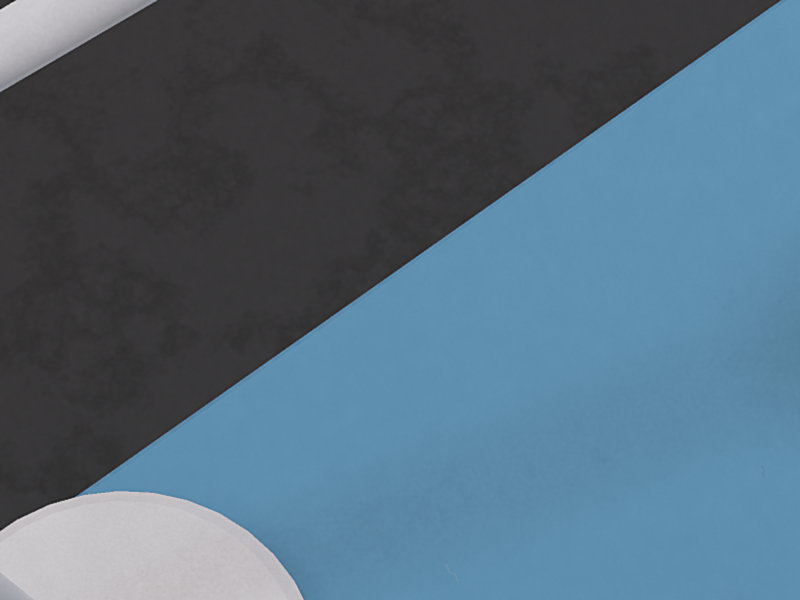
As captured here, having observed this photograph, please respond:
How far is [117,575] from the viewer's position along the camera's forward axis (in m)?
0.761

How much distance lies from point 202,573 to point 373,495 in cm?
6.3

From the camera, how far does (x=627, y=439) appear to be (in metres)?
0.798

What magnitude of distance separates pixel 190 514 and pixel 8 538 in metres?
0.056

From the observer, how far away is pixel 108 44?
1.833 m

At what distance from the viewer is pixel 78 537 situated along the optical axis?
76.6cm

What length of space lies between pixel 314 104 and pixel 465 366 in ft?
3.342

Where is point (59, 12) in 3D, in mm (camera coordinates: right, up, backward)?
(-57, 48, -421)

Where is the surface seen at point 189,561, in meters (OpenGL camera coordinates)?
(-0.064, -0.079, -0.763)

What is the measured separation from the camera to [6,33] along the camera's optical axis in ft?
1.388

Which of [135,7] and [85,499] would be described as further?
[85,499]

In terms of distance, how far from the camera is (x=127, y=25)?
184.0cm

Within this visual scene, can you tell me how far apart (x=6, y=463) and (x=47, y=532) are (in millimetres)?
943

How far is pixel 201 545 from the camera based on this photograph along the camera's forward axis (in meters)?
0.765

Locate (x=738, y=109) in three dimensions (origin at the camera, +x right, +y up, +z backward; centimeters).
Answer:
(11.4, 6.4, -84.8)

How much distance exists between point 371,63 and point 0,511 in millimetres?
423

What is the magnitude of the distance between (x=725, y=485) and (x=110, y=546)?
193mm

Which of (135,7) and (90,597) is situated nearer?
(135,7)

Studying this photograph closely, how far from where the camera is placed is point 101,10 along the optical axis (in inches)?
16.57

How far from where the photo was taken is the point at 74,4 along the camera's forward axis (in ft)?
1.380
